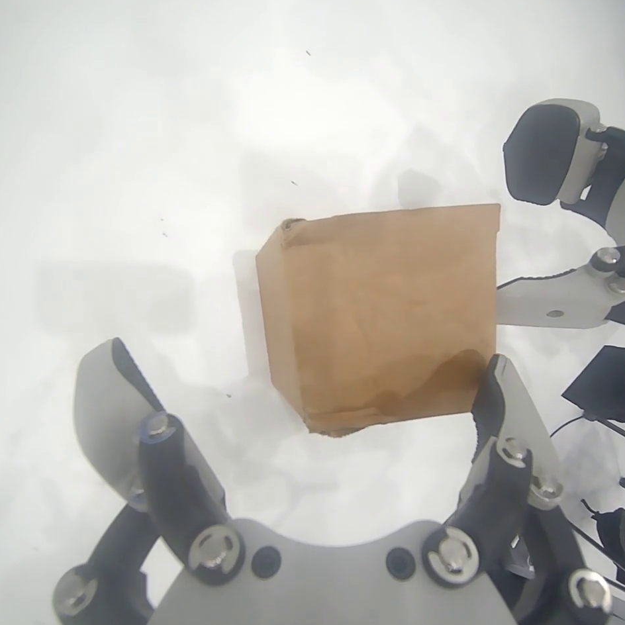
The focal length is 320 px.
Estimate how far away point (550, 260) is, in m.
0.27
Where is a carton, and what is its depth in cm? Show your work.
Pixel: (375, 320)
Edges: (374, 212), (400, 421)
Size in the image = √((400 - 374)² + (421 - 212)²) = 211 px
Physical size ≈ 7.6 cm
Depth = focal length · physical size / size in the image = 320 · 7.6 / 211 = 11.5 cm
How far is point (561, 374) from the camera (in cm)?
29.4
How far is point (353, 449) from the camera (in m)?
0.22
